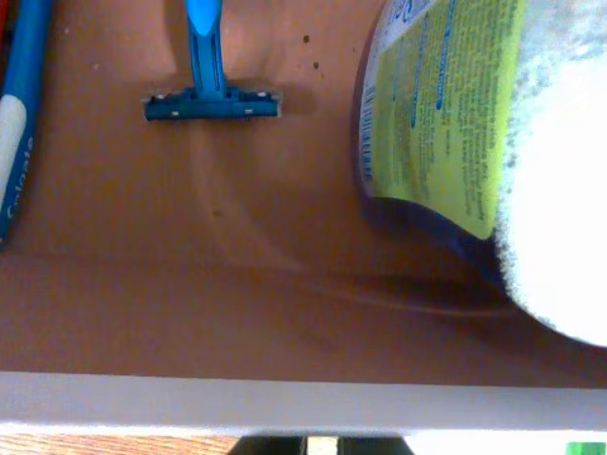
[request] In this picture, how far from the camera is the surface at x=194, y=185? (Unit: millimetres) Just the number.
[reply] 147
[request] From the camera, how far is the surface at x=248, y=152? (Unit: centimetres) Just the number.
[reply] 14.7
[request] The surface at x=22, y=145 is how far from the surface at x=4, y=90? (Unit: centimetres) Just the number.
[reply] 1.8
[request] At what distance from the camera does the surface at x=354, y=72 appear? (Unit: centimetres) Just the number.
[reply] 14.5
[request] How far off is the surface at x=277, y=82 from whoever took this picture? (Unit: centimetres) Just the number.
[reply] 14.4
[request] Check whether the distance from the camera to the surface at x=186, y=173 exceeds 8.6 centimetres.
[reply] yes
